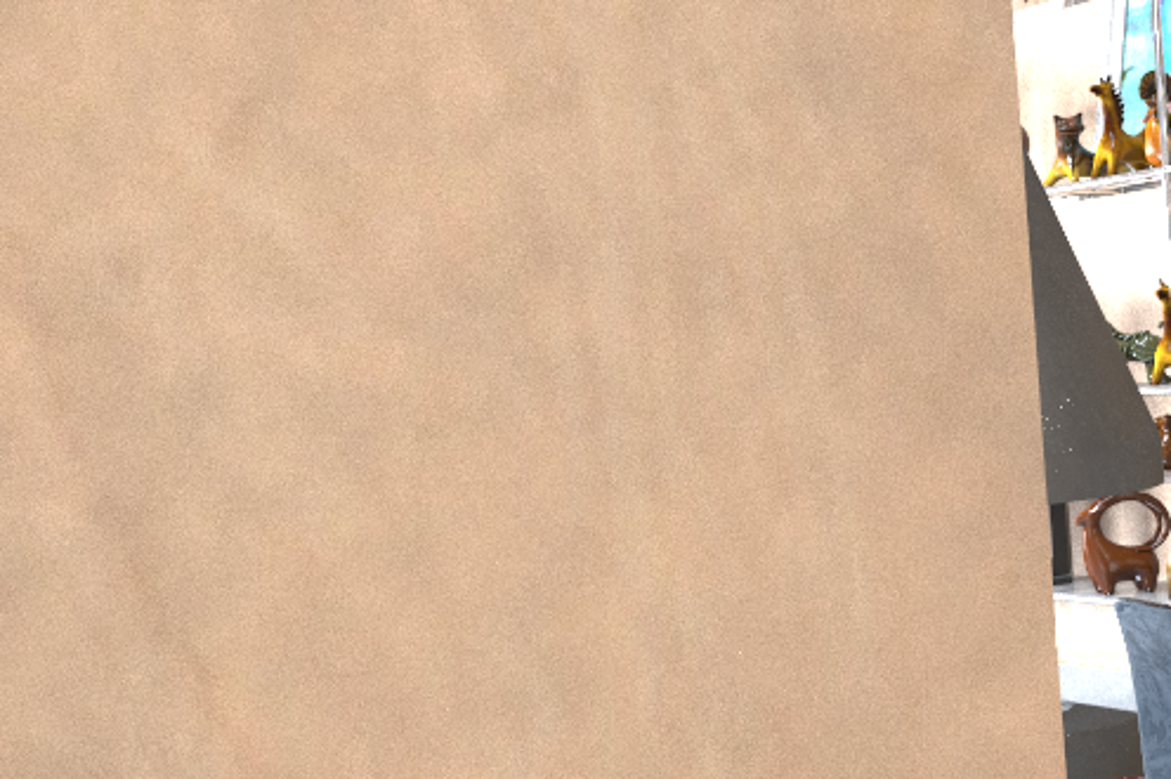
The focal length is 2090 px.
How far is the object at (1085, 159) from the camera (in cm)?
589.9
